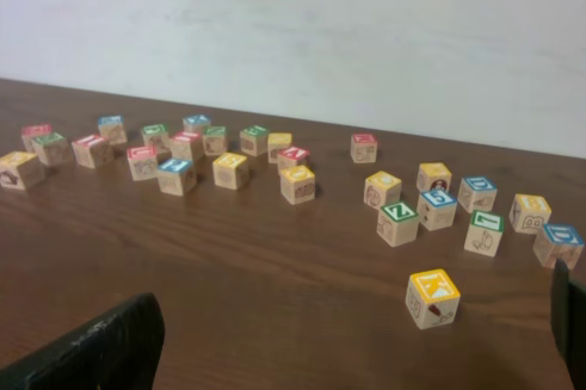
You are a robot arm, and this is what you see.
Input: How far apart are the jaw tips and the yellow block located at (433, 284)?
Output: approx. 222 mm
